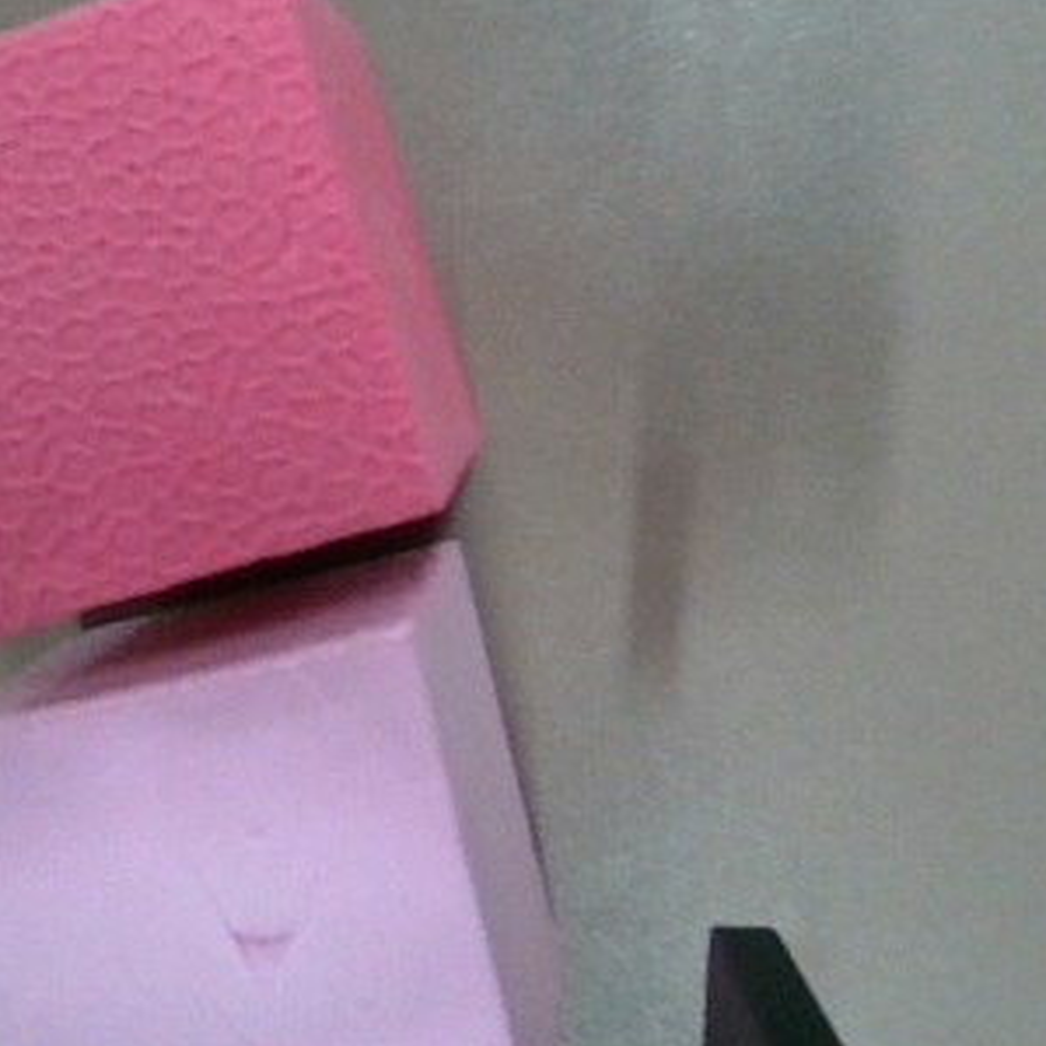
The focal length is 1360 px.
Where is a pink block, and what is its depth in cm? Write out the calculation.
Pixel: (110, 257)
Edge pixels: (30, 24), (221, 569)
Size in the image = √((221 - 30)² + (569 - 24)²) = 577 px
Real size ≈ 5.9 cm
Distance from the camera = focal length × real size / size in the image = 1360 × 5.9 / 577 = 13.9 cm
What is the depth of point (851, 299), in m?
0.188
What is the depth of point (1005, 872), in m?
0.196
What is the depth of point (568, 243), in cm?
19.2
